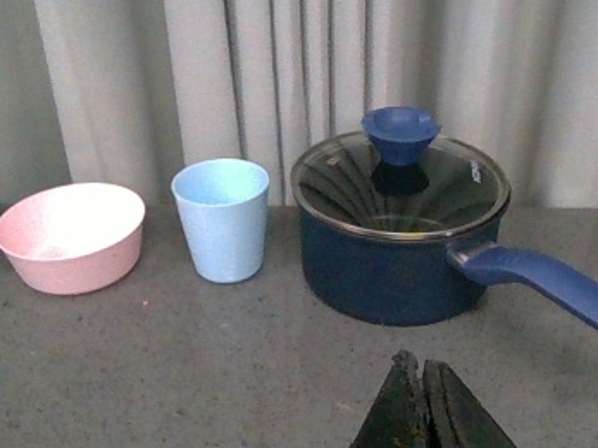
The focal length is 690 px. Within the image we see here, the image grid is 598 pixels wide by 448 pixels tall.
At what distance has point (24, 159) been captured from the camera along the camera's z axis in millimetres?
702

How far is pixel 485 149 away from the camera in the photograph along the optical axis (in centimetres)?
65.9

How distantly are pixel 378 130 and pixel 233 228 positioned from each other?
0.14 metres

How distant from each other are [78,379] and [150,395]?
55 mm

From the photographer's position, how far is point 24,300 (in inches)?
22.52

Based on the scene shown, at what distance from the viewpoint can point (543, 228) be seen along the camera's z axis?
2.158 feet

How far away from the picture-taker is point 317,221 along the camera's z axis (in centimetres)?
51.0

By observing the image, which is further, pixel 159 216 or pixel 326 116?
pixel 159 216

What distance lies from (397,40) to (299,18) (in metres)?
0.09

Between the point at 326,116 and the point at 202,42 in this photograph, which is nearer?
the point at 202,42

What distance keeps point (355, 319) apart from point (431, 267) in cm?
8.1

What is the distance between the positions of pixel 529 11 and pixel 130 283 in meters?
0.43

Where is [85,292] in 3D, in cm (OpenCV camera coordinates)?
(-17.4, 5.6, 57.5)

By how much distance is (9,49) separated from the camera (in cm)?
64.4

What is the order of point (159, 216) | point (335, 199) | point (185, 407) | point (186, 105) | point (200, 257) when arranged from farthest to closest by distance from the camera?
point (159, 216) → point (186, 105) → point (200, 257) → point (335, 199) → point (185, 407)

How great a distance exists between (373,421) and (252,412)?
1.276ft

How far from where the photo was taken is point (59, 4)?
1.881 ft

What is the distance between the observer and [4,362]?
0.51 m

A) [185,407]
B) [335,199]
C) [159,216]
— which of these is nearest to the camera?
[185,407]

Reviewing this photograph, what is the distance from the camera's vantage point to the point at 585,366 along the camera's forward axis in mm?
484

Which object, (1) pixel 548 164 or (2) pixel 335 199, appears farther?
(1) pixel 548 164

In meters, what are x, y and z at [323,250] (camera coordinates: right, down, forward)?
(0.019, 0.020, 0.523)

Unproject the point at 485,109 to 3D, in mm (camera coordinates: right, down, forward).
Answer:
(174, -107, 632)
